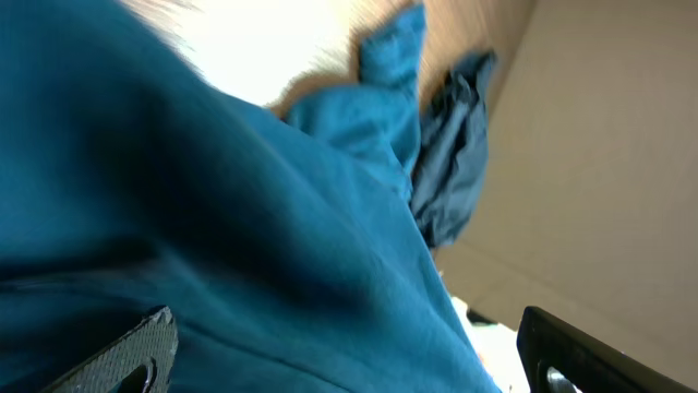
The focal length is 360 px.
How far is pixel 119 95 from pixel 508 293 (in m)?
0.904

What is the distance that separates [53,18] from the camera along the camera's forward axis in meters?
0.109

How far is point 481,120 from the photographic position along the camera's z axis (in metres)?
0.472

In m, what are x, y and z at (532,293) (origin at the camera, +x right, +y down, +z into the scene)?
(0.429, 0.225, 0.825)

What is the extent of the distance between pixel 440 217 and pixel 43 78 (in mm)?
498

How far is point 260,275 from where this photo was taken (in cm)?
15.0

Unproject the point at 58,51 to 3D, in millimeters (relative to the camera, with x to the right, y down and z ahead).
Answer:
(-92, -46, 111)

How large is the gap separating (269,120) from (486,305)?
0.854 meters

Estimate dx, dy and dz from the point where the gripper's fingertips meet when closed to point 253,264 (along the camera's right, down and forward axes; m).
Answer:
(-0.039, -0.005, 0.053)

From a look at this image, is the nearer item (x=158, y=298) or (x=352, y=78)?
(x=158, y=298)

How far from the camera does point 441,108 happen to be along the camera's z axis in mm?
426

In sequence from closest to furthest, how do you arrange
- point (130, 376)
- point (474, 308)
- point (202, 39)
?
point (130, 376)
point (202, 39)
point (474, 308)

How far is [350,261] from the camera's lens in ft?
0.520

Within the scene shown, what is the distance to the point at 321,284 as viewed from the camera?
6.16 inches

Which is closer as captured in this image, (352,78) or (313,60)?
(313,60)

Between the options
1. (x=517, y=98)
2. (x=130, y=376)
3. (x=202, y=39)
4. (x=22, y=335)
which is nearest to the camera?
(x=130, y=376)

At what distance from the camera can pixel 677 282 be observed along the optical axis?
0.701 metres

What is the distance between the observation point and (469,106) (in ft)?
1.428

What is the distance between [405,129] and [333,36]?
0.147 m

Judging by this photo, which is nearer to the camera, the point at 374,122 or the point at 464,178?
the point at 374,122

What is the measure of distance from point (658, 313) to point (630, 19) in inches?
23.45

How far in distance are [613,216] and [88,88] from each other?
89.1 centimetres

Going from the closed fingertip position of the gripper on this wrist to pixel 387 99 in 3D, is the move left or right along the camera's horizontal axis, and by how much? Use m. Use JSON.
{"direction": "right", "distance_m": 0.030}

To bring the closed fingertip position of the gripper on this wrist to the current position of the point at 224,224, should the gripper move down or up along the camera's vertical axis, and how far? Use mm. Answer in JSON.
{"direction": "up", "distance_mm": 23}

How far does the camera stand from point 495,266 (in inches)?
33.73

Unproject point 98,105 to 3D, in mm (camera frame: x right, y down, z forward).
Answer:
(-86, -31, 120)

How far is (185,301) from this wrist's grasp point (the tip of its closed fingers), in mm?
75
